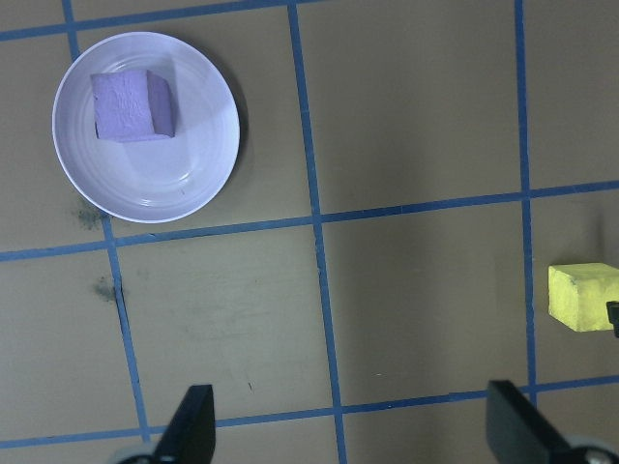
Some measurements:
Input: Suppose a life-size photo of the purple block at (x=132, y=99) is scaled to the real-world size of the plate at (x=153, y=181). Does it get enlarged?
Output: Yes
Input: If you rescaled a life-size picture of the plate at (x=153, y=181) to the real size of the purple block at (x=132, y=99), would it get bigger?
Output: No
